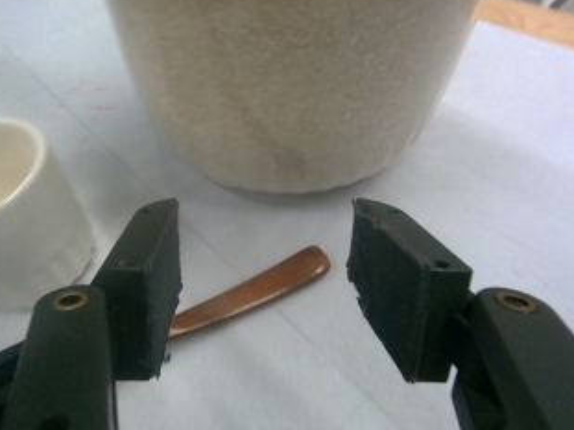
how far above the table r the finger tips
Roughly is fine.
3 in
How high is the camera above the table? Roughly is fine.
7 in
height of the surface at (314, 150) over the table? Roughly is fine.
2 in
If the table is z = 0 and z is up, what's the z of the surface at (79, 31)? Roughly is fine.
0 in
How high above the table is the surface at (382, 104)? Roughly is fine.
3 in
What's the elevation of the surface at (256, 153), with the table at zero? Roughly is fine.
2 in
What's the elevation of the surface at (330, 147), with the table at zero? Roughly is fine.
2 in
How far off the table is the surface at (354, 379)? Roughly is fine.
0 in
